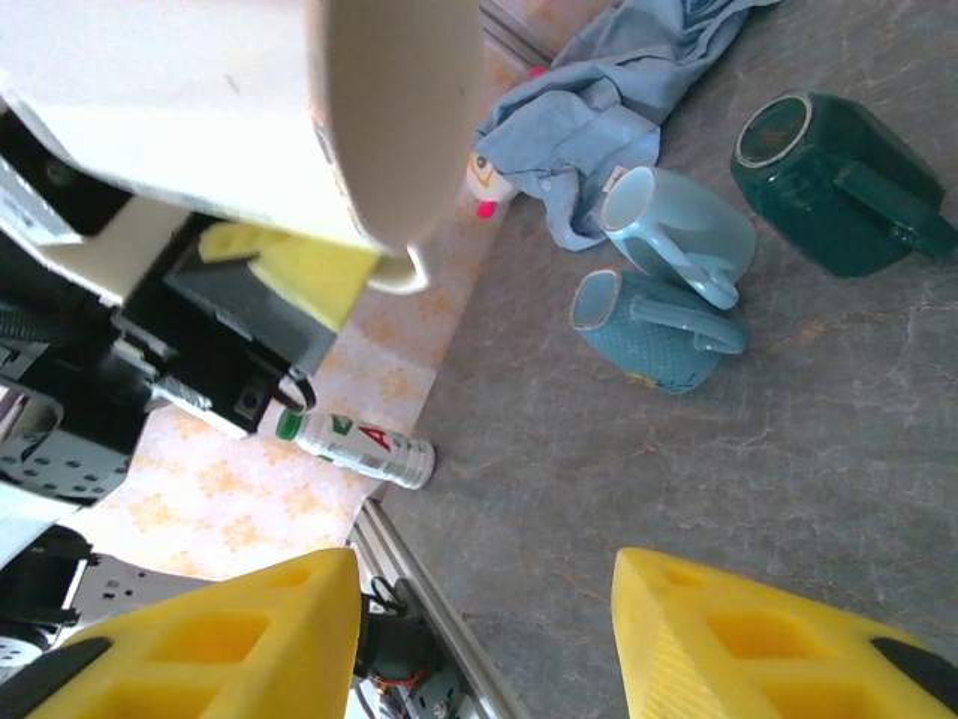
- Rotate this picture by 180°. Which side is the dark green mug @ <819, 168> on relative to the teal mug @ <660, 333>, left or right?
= left
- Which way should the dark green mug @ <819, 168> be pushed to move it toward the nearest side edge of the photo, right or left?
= right
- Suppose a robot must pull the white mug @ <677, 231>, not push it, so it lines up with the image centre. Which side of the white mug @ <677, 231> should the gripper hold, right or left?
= left
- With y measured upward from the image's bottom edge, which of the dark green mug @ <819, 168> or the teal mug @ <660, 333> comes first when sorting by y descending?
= the dark green mug
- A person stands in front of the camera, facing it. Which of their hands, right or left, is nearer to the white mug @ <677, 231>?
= left
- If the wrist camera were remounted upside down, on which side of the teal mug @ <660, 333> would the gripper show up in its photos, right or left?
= right
